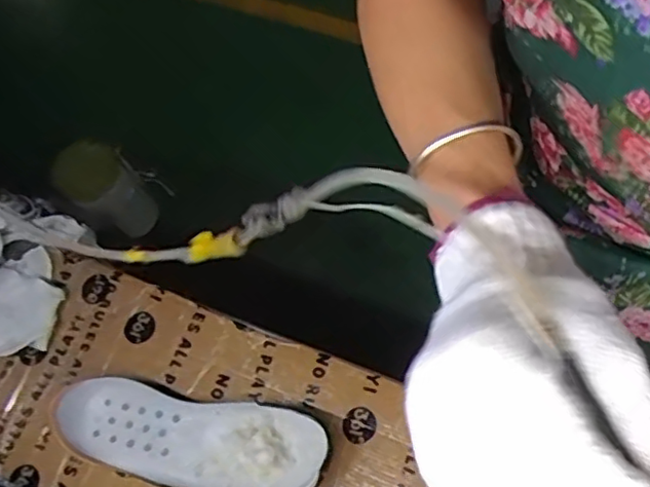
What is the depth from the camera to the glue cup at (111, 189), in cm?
80.6
